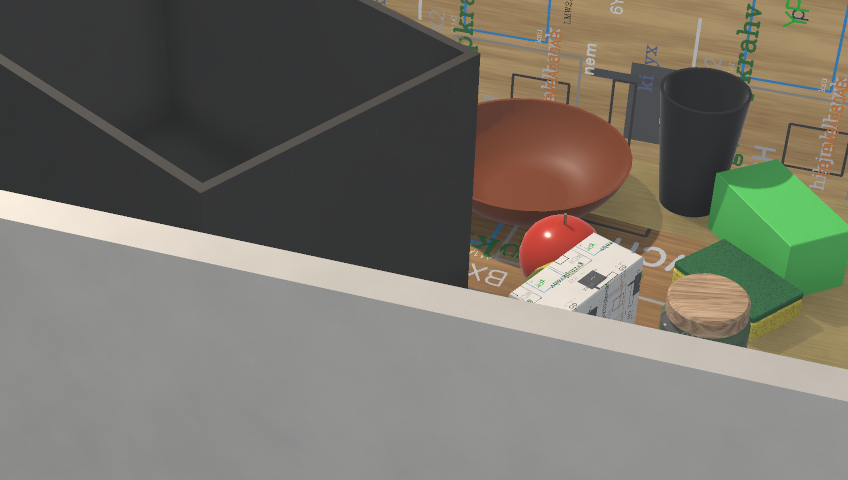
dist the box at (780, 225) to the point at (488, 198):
0.26 meters
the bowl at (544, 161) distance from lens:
1.41 meters
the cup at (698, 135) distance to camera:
1.30 meters
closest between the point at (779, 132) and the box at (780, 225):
The box at (780, 225)
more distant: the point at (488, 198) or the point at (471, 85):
The point at (488, 198)
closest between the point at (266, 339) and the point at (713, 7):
The point at (266, 339)
